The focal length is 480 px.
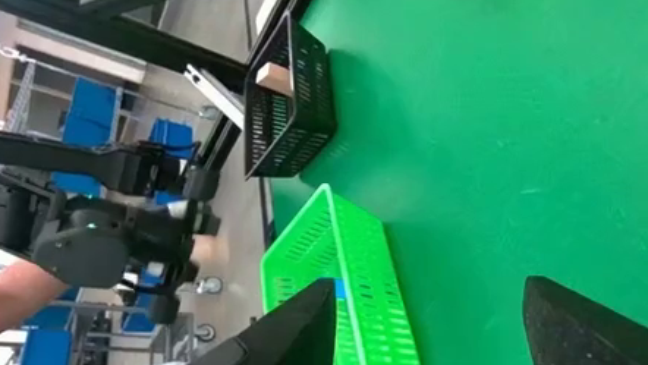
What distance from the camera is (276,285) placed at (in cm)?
39.7

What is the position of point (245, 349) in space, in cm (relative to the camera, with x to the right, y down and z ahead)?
(-1.1, 2.5, 7.0)

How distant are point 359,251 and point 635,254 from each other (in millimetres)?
168

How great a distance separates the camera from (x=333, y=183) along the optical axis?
457 mm

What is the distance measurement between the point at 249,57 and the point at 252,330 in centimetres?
67.2

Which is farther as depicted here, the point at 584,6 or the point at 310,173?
the point at 310,173

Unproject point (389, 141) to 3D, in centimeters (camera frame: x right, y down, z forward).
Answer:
(5.6, -3.4, 39.6)

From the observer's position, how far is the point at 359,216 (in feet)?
1.14

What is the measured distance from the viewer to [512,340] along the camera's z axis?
0.798 ft

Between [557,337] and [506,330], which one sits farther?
[506,330]

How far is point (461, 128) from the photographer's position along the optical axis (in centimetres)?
32.3

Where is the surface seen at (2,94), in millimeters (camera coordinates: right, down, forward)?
(-1953, -529, 3192)

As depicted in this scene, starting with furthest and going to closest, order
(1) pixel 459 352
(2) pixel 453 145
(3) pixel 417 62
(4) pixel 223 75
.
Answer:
(4) pixel 223 75
(3) pixel 417 62
(2) pixel 453 145
(1) pixel 459 352

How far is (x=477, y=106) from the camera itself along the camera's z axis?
31.3 centimetres

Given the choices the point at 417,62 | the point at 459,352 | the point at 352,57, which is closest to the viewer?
the point at 459,352

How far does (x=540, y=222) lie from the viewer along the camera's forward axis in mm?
247

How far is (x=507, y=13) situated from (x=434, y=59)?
7.1 centimetres

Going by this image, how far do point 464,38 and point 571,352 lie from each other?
304mm

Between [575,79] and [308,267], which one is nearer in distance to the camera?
[575,79]

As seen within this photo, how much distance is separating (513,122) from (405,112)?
0.12 m

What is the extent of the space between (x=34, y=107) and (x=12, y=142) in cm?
293.6

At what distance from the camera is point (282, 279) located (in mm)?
402

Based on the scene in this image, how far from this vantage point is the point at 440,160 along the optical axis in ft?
1.09
